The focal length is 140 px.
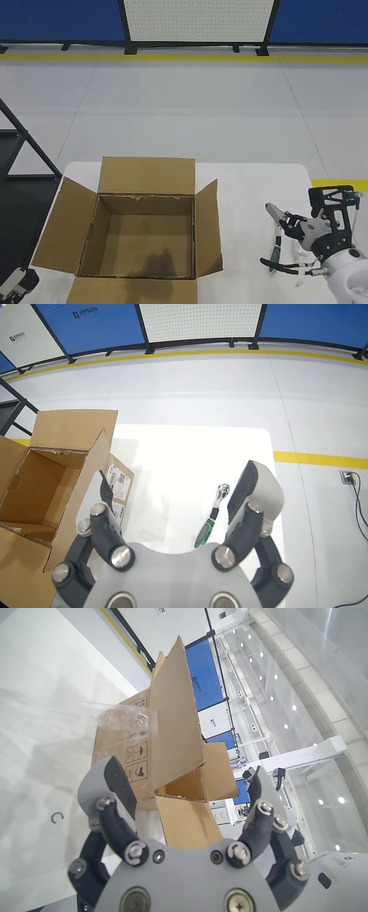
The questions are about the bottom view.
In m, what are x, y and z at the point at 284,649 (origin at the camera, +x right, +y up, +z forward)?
(3.505, 4.034, 4.653)

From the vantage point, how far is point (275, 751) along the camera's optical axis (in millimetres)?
5871

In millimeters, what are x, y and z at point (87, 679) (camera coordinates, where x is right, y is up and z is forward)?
(-264, 210, 345)

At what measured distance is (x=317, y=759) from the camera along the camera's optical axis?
404.6 cm

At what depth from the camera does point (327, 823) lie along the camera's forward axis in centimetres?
448.3

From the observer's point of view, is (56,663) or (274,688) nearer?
(56,663)

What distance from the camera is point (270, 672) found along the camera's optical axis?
5606 millimetres

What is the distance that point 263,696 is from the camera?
21.037ft

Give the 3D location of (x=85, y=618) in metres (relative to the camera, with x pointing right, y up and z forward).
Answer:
(-0.998, 1.371, 1.194)

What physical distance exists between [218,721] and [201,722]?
457 mm

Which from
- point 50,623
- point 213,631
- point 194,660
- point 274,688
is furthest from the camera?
point 274,688

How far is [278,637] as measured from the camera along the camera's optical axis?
187.90 inches

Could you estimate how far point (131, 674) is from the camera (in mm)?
1718

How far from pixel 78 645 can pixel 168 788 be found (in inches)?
20.29

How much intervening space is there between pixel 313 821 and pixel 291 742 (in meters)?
3.19

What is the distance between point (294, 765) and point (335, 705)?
2.27 metres

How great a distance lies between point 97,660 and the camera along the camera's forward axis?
390 millimetres

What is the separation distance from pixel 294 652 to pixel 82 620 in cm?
637.6

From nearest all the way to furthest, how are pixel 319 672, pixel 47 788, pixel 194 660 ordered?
pixel 47 788 < pixel 194 660 < pixel 319 672

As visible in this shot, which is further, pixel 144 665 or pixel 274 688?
pixel 274 688

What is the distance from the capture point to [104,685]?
1.306 ft

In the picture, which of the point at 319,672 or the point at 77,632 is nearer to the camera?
the point at 77,632

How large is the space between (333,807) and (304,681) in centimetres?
438.9
